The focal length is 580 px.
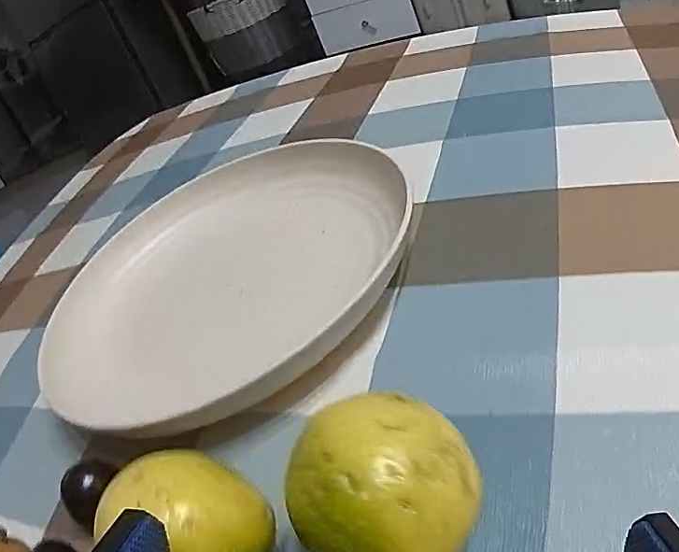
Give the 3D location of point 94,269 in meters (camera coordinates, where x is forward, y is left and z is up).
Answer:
(0.321, 0.146, 0.008)

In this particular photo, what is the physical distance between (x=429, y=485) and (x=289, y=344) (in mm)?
120

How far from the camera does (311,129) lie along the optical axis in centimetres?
42.5

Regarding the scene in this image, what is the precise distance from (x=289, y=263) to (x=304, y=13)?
6.981ft

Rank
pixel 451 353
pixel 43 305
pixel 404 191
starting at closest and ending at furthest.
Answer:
pixel 451 353
pixel 404 191
pixel 43 305

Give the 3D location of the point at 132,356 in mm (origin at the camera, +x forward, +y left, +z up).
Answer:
(272, 104, -37)

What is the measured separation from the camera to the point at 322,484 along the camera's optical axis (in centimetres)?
13.1

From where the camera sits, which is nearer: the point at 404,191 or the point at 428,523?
the point at 428,523

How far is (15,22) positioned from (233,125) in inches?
101.49

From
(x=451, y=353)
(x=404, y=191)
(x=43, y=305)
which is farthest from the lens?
(x=43, y=305)

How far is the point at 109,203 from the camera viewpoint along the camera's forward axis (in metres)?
0.484

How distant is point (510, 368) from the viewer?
19.0cm

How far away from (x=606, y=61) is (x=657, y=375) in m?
0.289

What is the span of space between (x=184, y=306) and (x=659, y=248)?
0.226m

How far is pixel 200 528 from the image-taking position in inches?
5.49

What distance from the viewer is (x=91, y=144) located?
266.3 cm

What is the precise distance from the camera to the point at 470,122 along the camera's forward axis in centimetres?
34.4

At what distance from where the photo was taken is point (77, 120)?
2603mm

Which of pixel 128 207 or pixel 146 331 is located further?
pixel 128 207

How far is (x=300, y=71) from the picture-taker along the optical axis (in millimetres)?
574

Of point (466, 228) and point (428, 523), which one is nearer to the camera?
point (428, 523)

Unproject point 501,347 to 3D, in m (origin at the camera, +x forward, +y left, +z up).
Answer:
(0.199, -0.058, -0.025)

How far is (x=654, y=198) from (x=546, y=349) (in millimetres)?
103
